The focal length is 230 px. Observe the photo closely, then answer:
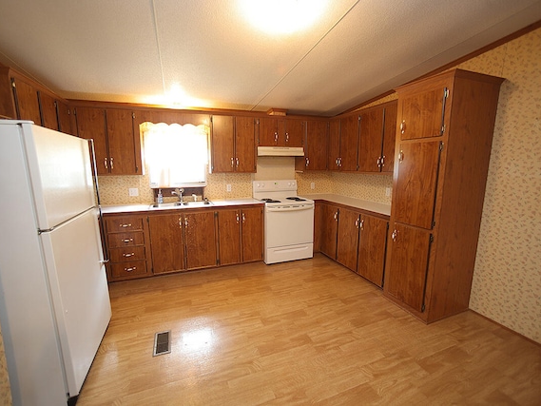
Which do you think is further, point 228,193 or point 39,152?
point 228,193

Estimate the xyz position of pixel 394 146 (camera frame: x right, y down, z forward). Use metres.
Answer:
(1.57, -0.71, 2.93)

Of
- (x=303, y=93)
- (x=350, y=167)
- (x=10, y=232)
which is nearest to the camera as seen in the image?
(x=10, y=232)

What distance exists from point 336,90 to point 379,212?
5.57ft

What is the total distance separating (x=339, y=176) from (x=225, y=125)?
7.71 ft

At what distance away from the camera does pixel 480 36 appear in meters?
2.02

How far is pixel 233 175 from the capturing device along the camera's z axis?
3.98 meters

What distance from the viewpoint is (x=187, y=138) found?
3.57 m

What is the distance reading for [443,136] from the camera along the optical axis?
2029mm

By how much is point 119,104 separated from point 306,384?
3842 millimetres

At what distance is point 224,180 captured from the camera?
3.94m

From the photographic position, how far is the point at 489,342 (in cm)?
203

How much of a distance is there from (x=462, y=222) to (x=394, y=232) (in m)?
0.60

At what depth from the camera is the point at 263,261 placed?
3719 mm

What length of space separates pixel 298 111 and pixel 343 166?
1.27 metres

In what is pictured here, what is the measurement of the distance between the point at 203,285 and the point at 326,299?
5.11 feet

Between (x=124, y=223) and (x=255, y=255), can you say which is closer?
(x=124, y=223)

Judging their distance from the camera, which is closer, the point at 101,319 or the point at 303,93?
the point at 101,319

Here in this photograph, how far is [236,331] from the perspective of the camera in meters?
2.15

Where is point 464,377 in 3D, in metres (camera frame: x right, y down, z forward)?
(1.42, 1.28, 1.70)

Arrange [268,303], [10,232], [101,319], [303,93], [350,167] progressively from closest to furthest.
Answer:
[10,232], [101,319], [268,303], [303,93], [350,167]

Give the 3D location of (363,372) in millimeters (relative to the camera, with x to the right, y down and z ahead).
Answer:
(699, 1274, 1729)

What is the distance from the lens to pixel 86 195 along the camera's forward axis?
6.28 feet
